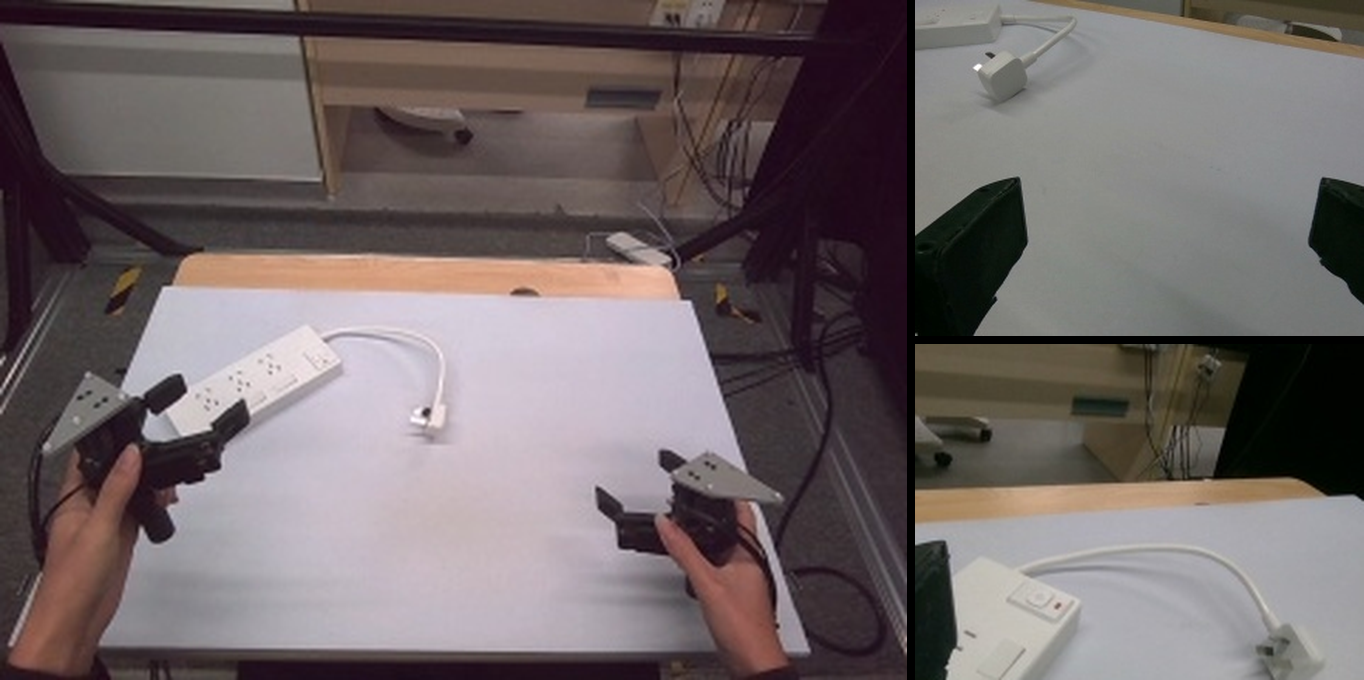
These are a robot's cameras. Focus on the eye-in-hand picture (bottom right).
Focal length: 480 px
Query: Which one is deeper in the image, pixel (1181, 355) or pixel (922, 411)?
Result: Between pixel (1181, 355) and pixel (922, 411), the one that lies farther from the camera is pixel (1181, 355).
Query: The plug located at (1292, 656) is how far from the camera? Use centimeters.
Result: In this image, the depth of the plug located at (1292, 656) is roughly 32.5 centimeters.
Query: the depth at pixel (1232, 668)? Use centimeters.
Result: The z-distance from the camera to pixel (1232, 668) is 34.3 centimeters.
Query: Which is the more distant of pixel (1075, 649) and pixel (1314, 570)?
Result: Given pixel (1075, 649) and pixel (1314, 570), the farther one from the lens is pixel (1314, 570).
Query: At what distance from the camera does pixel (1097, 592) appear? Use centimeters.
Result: The camera sees pixel (1097, 592) at a depth of 38.0 centimeters.
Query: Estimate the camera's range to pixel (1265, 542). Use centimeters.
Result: Pixel (1265, 542) sits 52.7 centimeters from the camera.
